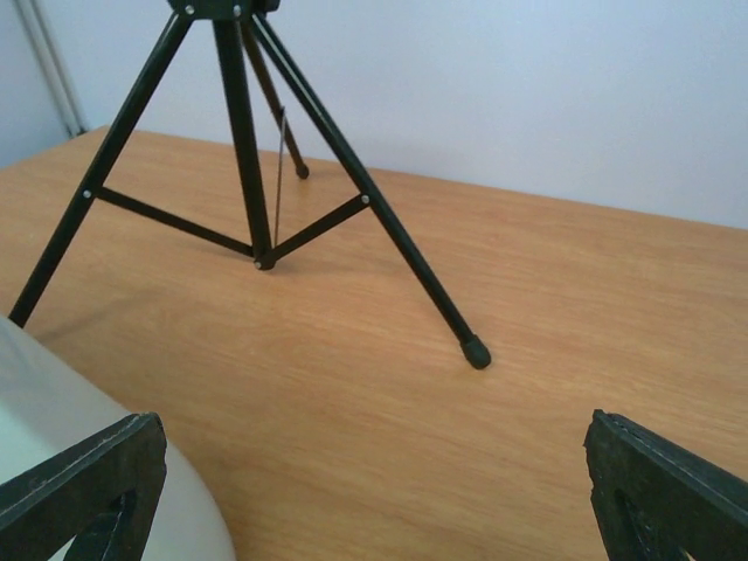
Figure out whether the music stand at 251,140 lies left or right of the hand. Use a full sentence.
Relative to my fingers, the music stand at 251,140 is on my left.
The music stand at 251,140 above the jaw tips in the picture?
Yes.
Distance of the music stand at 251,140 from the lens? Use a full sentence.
The image puts the music stand at 251,140 at a depth of 15 inches.
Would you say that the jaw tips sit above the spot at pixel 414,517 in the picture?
Yes.
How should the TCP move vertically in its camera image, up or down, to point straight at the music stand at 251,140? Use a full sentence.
In the wrist camera image, pointing straight at the music stand at 251,140 requires the gripper to move up.
